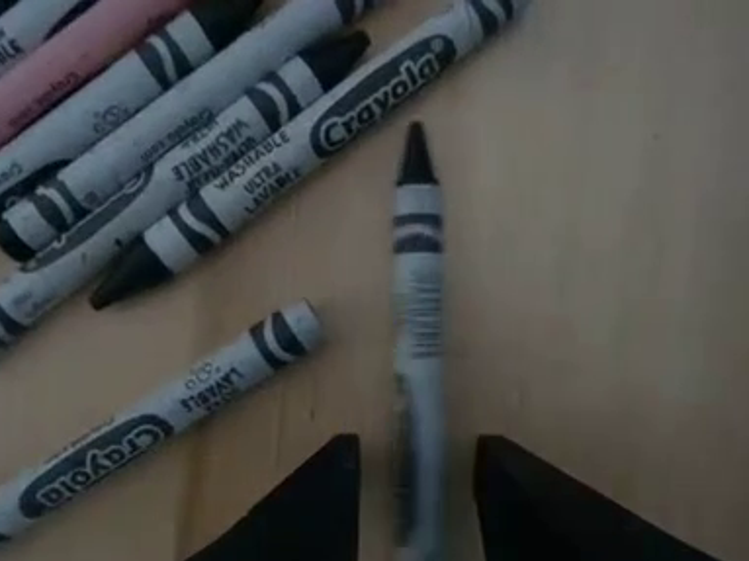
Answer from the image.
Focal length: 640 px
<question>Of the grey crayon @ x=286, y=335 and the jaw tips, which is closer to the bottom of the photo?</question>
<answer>The jaw tips.</answer>
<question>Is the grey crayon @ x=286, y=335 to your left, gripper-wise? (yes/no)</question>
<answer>Yes.</answer>
